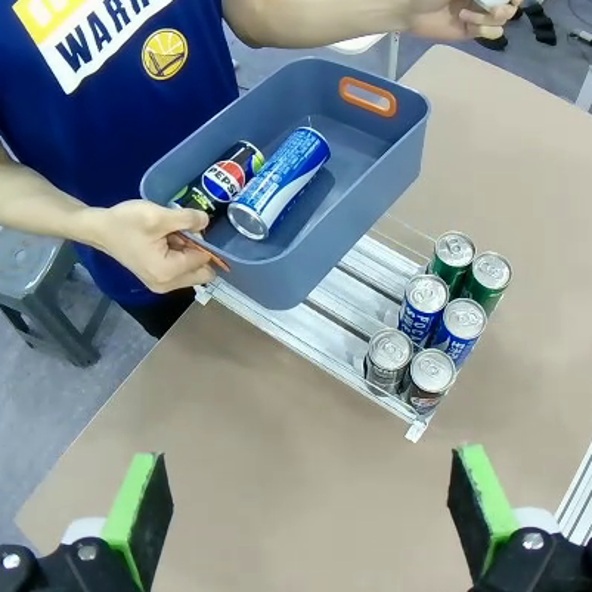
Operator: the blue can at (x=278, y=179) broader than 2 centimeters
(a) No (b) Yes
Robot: (b) Yes
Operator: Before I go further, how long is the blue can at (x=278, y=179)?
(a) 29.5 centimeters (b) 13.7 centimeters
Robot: (b) 13.7 centimeters
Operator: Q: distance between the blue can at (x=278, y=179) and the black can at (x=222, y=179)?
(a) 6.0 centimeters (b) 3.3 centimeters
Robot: (a) 6.0 centimeters
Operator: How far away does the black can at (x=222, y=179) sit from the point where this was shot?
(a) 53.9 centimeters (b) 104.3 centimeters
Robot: (a) 53.9 centimeters
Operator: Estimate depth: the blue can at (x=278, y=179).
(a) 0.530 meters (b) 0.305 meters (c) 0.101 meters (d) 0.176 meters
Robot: (a) 0.530 meters
